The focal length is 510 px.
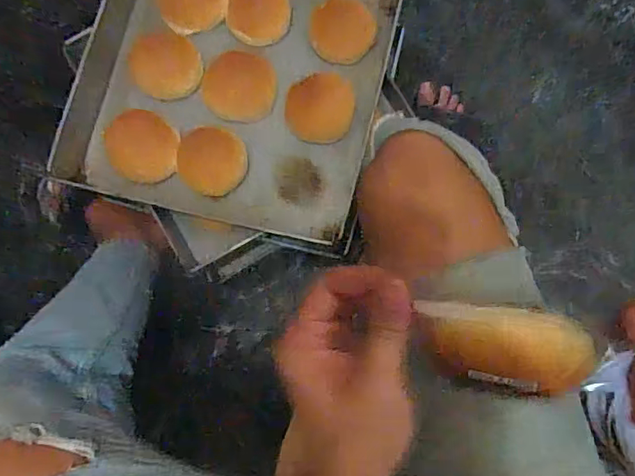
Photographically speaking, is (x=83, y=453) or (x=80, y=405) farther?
(x=80, y=405)

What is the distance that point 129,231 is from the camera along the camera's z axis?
845 millimetres

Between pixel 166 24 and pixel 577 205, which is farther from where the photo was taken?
pixel 577 205

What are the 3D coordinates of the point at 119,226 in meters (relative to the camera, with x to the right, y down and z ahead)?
(-0.310, -0.017, 0.843)

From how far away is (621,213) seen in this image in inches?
34.00

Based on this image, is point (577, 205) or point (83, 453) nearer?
point (83, 453)

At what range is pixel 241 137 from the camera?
74.6 centimetres

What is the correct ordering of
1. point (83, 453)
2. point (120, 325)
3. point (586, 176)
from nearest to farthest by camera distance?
point (83, 453) → point (120, 325) → point (586, 176)

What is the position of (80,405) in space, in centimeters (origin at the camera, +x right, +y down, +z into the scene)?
(-23.6, 17.0, 53.4)

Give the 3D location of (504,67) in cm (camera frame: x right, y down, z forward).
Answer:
(35.5, -32.2, 93.8)

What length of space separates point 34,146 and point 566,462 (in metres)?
0.751

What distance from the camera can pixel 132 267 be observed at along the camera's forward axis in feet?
2.484

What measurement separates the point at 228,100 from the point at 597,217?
666mm

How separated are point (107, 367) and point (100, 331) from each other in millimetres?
49

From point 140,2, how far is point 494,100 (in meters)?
0.625

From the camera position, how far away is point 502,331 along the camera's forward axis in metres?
0.265

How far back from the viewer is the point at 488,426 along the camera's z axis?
36.9cm

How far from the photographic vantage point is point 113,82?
2.601ft

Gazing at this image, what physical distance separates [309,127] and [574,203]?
51.3cm

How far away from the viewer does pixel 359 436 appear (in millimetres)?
269

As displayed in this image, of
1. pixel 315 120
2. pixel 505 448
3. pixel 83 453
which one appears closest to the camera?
pixel 505 448

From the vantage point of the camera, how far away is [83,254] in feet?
2.690

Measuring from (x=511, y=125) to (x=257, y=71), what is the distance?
0.486 m
